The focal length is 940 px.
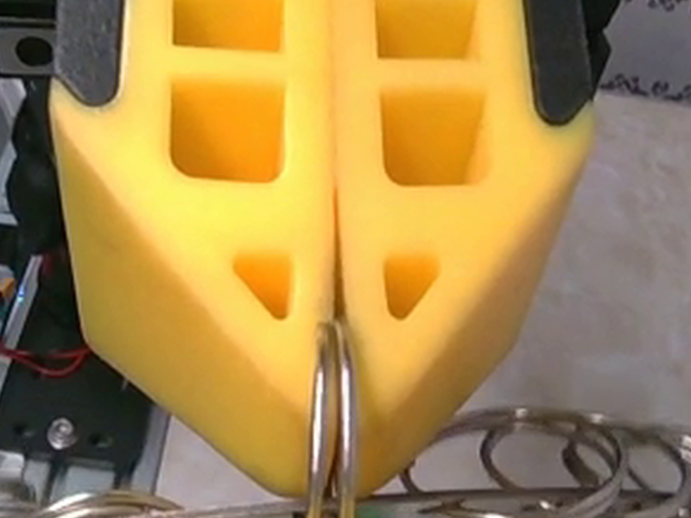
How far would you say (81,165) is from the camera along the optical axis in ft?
0.262

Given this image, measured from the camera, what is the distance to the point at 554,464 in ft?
1.559

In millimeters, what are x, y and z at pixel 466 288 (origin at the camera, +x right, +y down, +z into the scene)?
(10, 3, 80)

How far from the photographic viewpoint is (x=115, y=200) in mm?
79

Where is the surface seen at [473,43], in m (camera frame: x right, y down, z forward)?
(0.013, -0.021, 0.091)

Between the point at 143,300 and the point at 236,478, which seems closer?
the point at 143,300

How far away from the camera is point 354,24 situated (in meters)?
0.087

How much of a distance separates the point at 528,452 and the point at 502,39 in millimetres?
413

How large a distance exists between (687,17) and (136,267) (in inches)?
28.25

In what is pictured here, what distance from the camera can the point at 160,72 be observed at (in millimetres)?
83

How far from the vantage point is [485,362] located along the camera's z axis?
9.3 centimetres

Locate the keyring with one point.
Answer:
(324, 417)

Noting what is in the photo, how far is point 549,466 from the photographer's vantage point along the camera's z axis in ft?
1.553

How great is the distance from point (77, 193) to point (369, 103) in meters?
0.028

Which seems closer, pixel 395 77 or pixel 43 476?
pixel 395 77

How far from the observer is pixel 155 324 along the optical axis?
0.085 m

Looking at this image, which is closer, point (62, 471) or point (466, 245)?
point (466, 245)
